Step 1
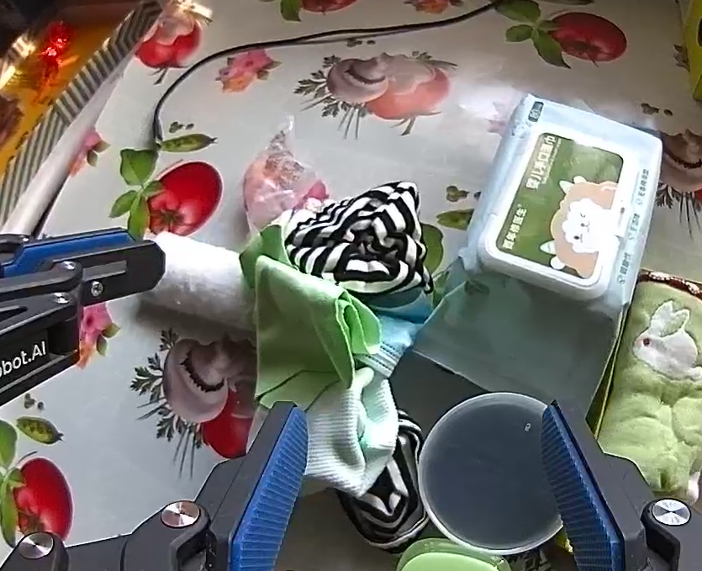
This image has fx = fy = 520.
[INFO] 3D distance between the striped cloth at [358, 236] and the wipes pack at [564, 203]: 0.104 meters
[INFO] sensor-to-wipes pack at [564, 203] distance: 0.235 meters
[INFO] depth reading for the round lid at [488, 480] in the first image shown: 0.204 meters
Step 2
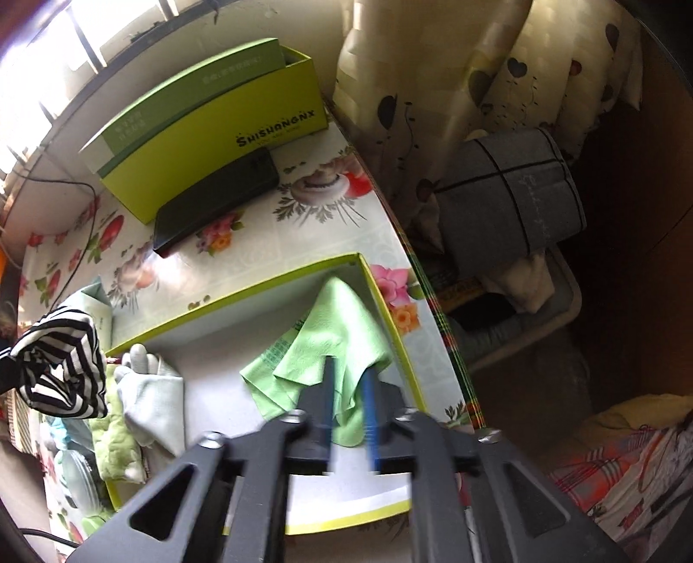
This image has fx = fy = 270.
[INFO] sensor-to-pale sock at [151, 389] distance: 0.142 meters
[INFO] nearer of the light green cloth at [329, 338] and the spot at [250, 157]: the light green cloth at [329, 338]
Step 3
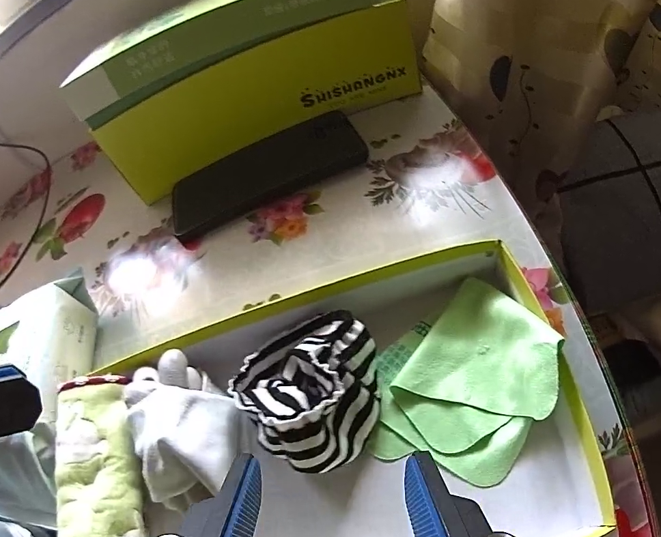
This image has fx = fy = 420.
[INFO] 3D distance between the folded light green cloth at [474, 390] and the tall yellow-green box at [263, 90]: 0.274 meters
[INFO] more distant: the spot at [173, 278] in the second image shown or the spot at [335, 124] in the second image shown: the spot at [335, 124] in the second image shown
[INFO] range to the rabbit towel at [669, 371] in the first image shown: 0.212 meters
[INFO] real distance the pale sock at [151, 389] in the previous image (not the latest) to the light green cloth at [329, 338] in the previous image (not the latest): 0.134 meters
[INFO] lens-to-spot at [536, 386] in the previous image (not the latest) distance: 0.563 meters
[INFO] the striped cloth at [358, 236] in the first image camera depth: 0.259 meters
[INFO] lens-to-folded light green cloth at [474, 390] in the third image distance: 0.192 meters
